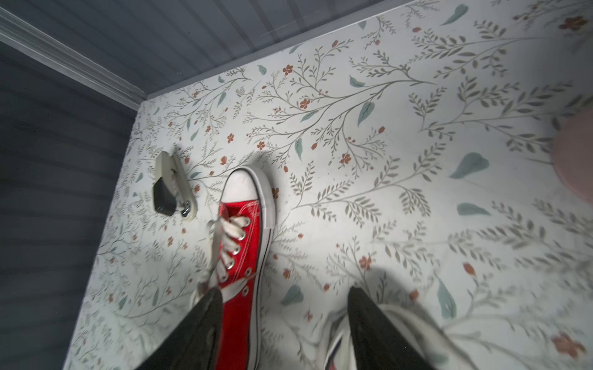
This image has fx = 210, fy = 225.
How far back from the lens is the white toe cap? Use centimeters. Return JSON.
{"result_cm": 27.1}

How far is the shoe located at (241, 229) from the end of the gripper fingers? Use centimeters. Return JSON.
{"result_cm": 16.4}

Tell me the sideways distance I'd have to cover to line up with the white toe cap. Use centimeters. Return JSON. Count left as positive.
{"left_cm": 6.4}

